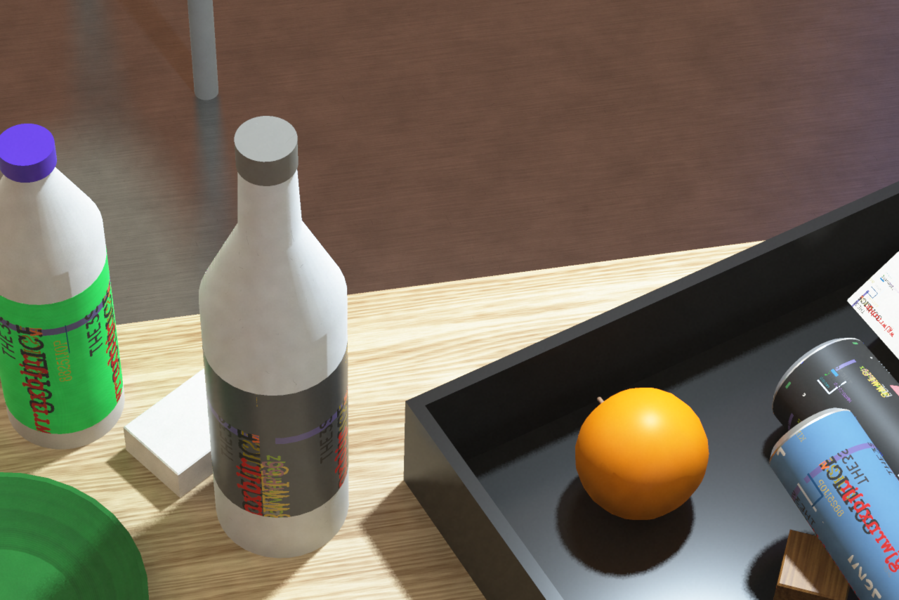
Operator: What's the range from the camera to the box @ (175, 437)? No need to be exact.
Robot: 1.4 m
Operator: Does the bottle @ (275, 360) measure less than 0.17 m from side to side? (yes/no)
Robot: yes
